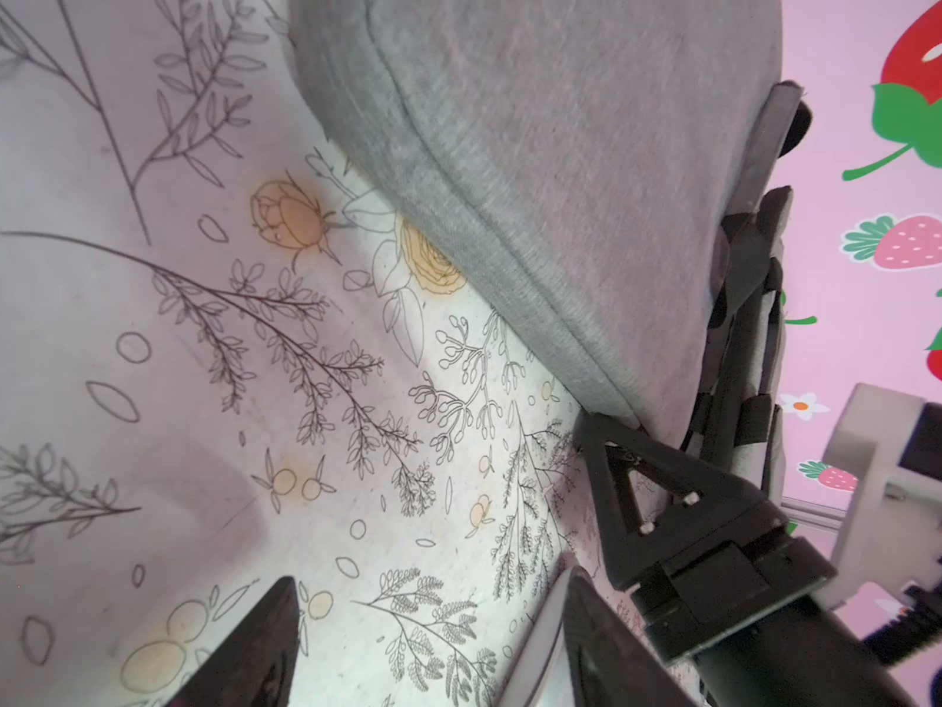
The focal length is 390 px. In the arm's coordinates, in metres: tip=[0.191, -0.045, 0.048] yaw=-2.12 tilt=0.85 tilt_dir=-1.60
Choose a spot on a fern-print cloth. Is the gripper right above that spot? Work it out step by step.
Fern-print cloth: at (211, 391)
Spot straight below the gripper: (347, 527)
Gap right in the picture ≈ -0.036 m
Gap up in the picture ≈ 0.045 m
Picture right, in the arm's axes = (cos(yaw), sin(yaw)) = (cos(-2.12), sin(-2.12)) = (-0.522, -0.853)
Picture up, in the arm's axes = (-sin(yaw), cos(yaw)) = (0.853, -0.522)
Move = gap right * picture right + gap up * picture up = -0.036 * (-0.522, -0.853) + 0.045 * (0.853, -0.522) = (0.057, 0.007) m
Goal = tip + move = (0.191, -0.045) + (0.057, 0.007) = (0.248, -0.038) m
Distance to move = sqrt(0.057^2 + 0.007^2) = 0.057 m
Lined up (within 0.02 m)? 0.057 >= 0.02, so no
